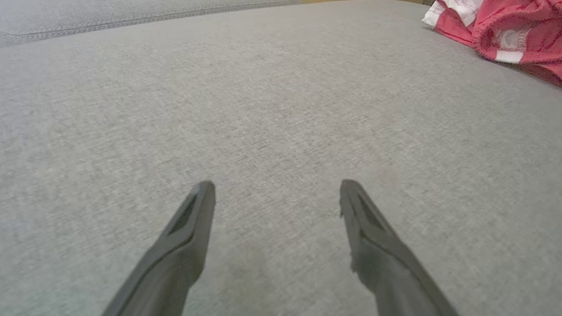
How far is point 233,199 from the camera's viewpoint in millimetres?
130

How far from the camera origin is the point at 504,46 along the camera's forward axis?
0.289 m

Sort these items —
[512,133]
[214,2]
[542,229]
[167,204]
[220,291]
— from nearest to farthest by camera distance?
[220,291] < [167,204] < [542,229] < [512,133] < [214,2]

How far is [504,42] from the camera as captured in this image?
0.289 meters

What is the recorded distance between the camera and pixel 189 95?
0.616 feet

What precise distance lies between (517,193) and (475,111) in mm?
77

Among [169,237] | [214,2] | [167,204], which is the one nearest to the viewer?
[169,237]

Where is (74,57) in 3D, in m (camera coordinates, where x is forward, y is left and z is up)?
(0.223, 0.149, 0.073)

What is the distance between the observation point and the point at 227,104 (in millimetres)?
183

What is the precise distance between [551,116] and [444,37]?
15.7 centimetres

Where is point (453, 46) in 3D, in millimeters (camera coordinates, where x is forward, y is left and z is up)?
(328, -179, 116)

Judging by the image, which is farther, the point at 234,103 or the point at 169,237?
the point at 234,103

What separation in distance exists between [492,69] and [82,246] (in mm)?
335

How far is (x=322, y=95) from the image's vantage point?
8.05 inches

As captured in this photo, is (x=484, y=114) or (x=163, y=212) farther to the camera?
(x=484, y=114)

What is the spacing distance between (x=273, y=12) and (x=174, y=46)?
163 mm

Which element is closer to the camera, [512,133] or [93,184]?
[93,184]

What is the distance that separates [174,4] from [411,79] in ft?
1.368

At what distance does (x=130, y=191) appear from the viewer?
12.6 cm

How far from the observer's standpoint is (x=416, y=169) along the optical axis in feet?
0.527

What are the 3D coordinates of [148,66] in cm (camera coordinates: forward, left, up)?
(21.3, 9.0, 6.2)

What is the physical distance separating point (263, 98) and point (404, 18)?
30.0 cm

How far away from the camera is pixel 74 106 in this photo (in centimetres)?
16.9
